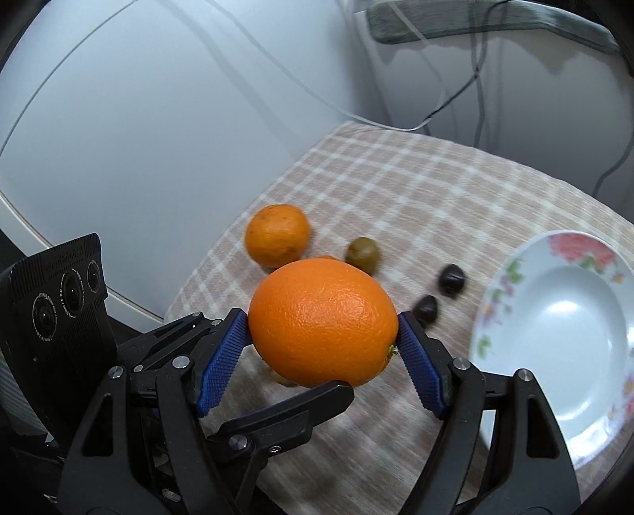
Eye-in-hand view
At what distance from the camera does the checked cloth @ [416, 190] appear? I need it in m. The camera is 0.247 metres from the checked cloth @ [416, 190].
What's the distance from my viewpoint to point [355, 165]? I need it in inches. Maybe 12.5 inches.
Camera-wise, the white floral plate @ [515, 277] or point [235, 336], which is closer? Point [235, 336] is closer to the camera.
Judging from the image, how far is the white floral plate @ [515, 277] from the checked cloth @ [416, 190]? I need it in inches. Approximately 5.8 inches.
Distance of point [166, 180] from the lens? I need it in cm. 27.9 centimetres, roughly.
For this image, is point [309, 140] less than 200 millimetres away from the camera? no
